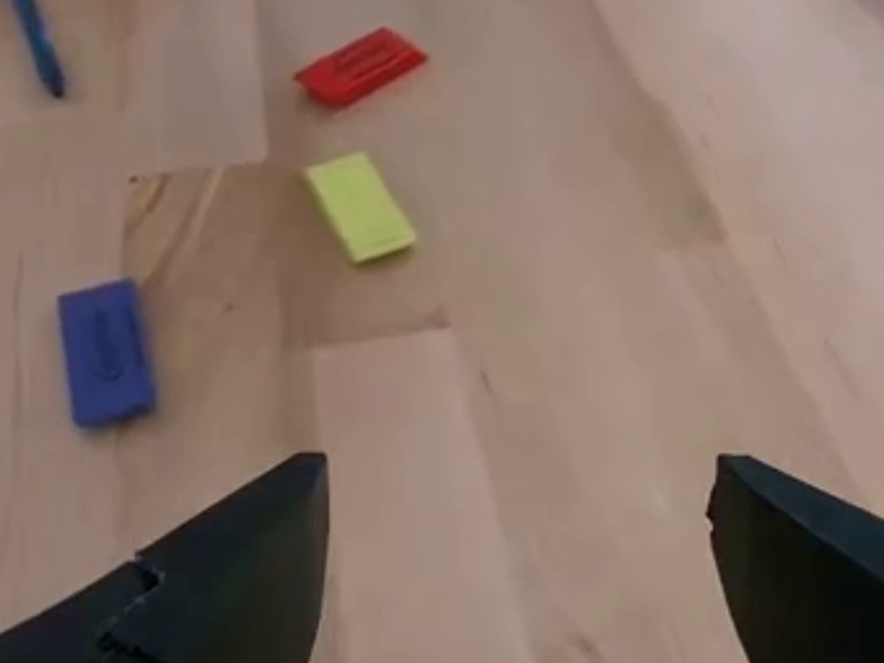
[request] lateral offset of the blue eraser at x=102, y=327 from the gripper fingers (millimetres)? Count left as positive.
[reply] 105
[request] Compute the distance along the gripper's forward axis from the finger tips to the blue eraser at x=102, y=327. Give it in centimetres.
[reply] 11.9
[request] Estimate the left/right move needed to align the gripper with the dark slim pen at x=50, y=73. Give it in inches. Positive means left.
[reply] 6.0
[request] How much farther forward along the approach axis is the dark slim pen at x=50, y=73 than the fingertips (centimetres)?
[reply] 21.7
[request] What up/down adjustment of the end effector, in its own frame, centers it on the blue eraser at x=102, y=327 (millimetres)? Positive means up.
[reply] -21
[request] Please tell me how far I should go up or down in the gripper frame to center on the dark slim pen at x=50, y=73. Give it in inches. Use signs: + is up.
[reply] 1.6
